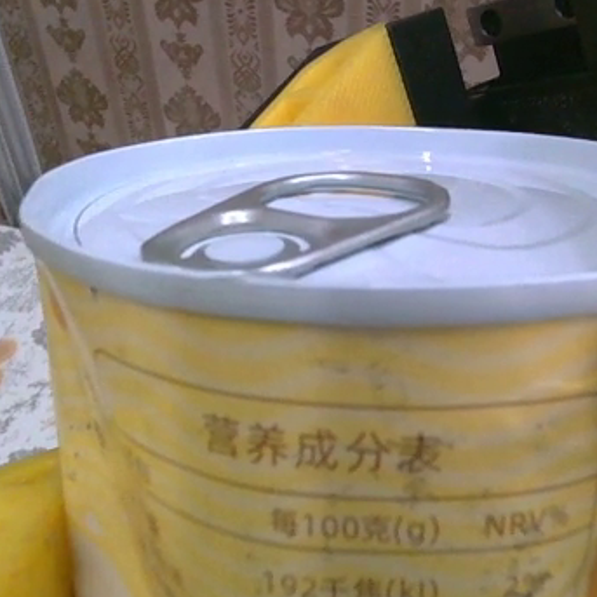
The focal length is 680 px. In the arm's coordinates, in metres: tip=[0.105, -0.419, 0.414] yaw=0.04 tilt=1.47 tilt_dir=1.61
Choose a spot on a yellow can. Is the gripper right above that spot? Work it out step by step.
Yellow can: at (338, 343)
Spot straight below the gripper: (386, 472)
Gap right in the picture ≈ -0.004 m
Gap up in the picture ≈ -0.030 m, ignoring height (the point only appears above the landing spot because of the viewpoint)
Picture right, in the arm's axes = (cos(yaw), sin(yaw)) = (cos(0.04), sin(0.04)) = (0.999, 0.040)
Picture up, in the arm's axes = (-sin(yaw), cos(yaw)) = (-0.040, 0.999)
Move = gap right * picture right + gap up * picture up = -0.004 * (0.999, 0.040) + (-0.030) * (-0.040, 0.999) = (-0.003, -0.030) m
Goal = tip + move = (0.105, -0.419) + (-0.003, -0.030) = (0.102, -0.449) m
Distance to move = sqrt((-0.003)^2 + (-0.030)^2) = 0.030 m
Lined up (within 0.02 m)? 0.030 >= 0.02, so no
